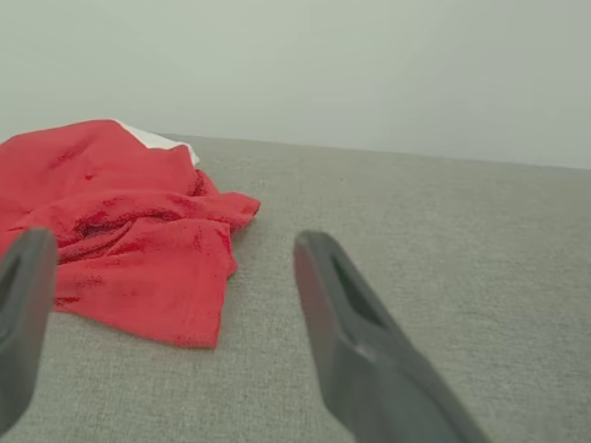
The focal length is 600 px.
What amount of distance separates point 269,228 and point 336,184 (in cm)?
8.7

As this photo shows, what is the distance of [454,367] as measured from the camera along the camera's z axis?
29.3 cm

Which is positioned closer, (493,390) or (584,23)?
(493,390)

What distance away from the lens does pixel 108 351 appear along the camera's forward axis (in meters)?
0.272

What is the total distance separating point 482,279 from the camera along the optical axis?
0.355 metres

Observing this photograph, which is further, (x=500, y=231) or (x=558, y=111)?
(x=558, y=111)

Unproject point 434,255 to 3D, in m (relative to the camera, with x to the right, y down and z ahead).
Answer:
(0.078, 0.020, 0.369)

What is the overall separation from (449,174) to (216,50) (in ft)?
1.025

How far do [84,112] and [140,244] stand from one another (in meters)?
0.440

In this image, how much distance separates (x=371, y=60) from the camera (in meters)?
0.677

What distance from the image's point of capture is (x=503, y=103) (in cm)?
70.5

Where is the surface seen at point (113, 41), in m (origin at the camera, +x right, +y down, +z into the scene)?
(-0.205, -0.210, 0.654)

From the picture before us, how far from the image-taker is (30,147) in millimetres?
380

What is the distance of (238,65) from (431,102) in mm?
216

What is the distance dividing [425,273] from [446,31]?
0.397m

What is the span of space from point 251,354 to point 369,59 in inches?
18.59

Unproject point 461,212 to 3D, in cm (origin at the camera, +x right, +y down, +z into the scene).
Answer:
(10.7, -0.6, 42.5)

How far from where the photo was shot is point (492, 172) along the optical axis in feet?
1.634

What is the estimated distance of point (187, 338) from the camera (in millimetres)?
276

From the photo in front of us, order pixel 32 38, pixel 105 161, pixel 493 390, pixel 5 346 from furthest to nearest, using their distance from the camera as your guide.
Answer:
1. pixel 32 38
2. pixel 105 161
3. pixel 493 390
4. pixel 5 346

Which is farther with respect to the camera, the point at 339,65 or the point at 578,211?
the point at 339,65

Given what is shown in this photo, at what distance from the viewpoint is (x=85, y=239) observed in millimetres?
300

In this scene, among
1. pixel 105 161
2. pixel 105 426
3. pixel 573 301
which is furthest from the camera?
pixel 105 161
